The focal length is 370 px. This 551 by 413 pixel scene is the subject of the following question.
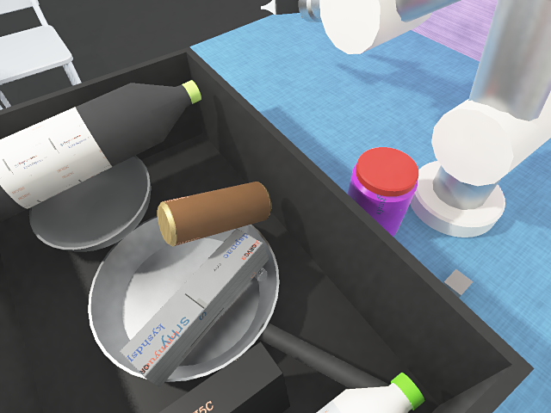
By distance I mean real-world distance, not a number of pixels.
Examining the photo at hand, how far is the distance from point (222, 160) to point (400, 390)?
1.533 ft

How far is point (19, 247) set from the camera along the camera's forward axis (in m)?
0.558

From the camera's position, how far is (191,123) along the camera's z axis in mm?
685

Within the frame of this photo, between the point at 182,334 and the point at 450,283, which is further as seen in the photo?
the point at 450,283

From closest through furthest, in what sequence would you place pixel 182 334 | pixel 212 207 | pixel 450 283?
pixel 182 334, pixel 212 207, pixel 450 283

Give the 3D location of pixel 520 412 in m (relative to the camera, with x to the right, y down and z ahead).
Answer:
(0.280, 0.236, 0.421)

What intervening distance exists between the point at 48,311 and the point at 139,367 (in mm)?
210

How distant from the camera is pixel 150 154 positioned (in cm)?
67.6

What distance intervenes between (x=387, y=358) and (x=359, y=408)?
149 mm

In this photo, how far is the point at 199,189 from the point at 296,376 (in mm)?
335

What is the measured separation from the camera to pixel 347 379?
1.257ft

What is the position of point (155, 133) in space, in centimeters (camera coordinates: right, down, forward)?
(-16.2, -9.8, 49.7)

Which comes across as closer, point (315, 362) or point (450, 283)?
point (315, 362)

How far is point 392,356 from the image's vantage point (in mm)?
457

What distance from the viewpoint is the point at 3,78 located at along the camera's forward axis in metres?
1.692

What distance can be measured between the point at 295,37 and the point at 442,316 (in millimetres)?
819

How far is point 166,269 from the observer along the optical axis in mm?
529

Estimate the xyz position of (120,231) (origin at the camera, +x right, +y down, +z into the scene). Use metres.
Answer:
(-0.198, 0.032, 0.469)

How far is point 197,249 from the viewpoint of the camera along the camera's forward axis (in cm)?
54.9

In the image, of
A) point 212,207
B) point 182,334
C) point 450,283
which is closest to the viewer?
point 182,334

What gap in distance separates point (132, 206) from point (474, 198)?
19.90 inches

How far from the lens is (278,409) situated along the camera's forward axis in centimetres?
40.2
